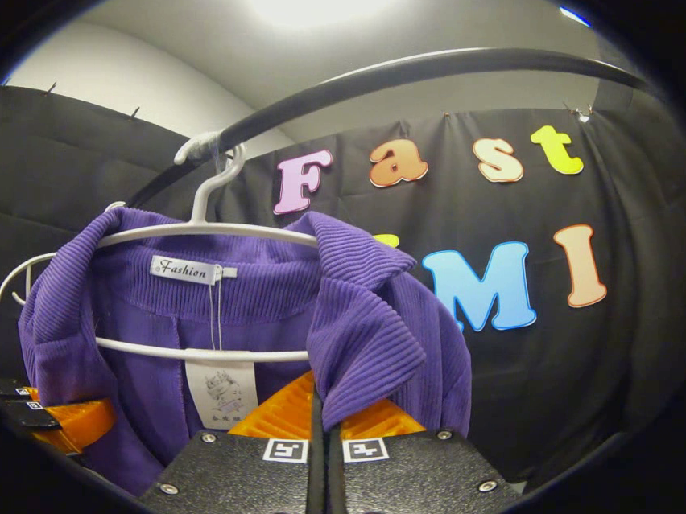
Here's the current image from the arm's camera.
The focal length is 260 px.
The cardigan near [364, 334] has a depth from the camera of 4 in.
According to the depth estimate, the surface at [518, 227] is 27 in from the camera.
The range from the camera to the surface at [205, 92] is 65 in.
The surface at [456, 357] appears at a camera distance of 6 in.
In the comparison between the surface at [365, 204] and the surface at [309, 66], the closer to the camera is the surface at [365, 204].
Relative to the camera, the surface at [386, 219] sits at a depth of 34 in.
